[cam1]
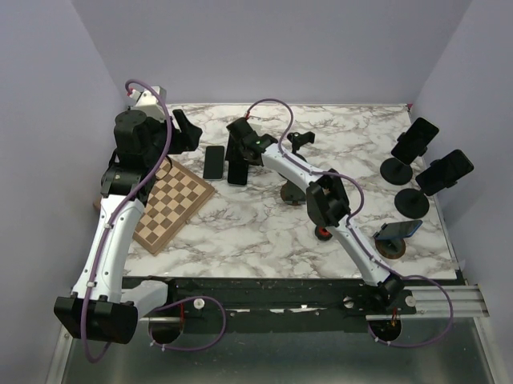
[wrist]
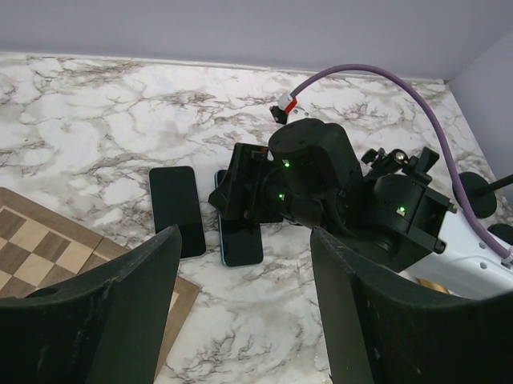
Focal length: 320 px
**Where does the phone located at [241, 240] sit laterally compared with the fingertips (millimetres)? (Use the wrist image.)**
21 mm left

